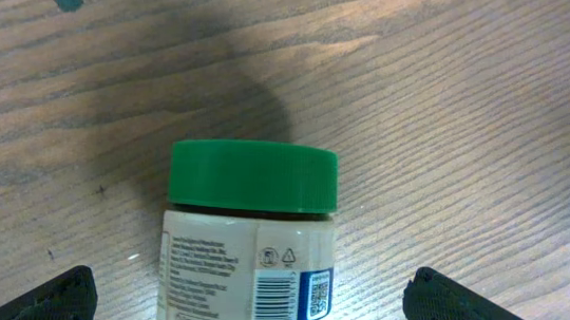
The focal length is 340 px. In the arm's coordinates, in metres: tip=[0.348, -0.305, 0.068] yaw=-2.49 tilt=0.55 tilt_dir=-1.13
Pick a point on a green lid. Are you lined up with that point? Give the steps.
Green lid: at (254, 175)
Where the gripper would land: (243, 280)
Gap right in the image ≈ 0.004 m
Gap up in the image ≈ 0.031 m
Image right, in the arm's axes = (cos(yaw), sin(yaw)) = (cos(-2.49), sin(-2.49)) = (-0.795, -0.606)
Image up, in the arm's axes = (-sin(yaw), cos(yaw)) = (0.606, -0.795)
Move = gap right × image right + gap up × image up = 0.004 × (-0.795, -0.606) + 0.031 × (0.606, -0.795) = (0.016, -0.027) m
New position = tip + move = (0.348, -0.305) + (0.016, -0.027) = (0.364, -0.332) m
Distance to move = √(0.016² + (-0.027)²) = 0.031 m
Lined up (within 0.02 m)? 0.031 ≥ 0.02, so no
